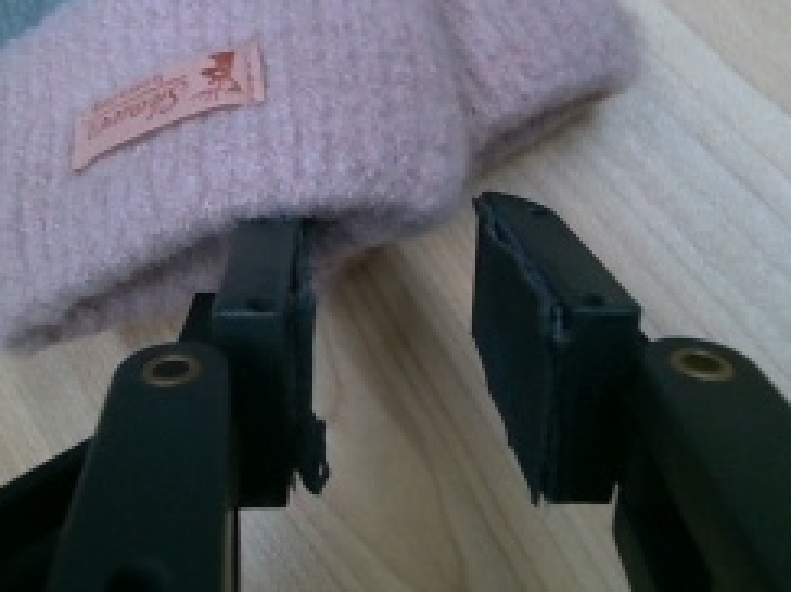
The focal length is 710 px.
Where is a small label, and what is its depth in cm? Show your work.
Location: (213, 79)
Edge pixels: (75, 137), (260, 65)
Apparent size = sqrt((260 - 75)^2 + (137 - 65)^2) = 199 px
Real size ≈ 3.3 cm
Depth = focal length * real size / apparent size = 710 * 3.3 / 199 = 11.8 cm
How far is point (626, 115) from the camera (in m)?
0.132
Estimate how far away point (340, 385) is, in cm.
12.8
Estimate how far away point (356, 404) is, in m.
0.127
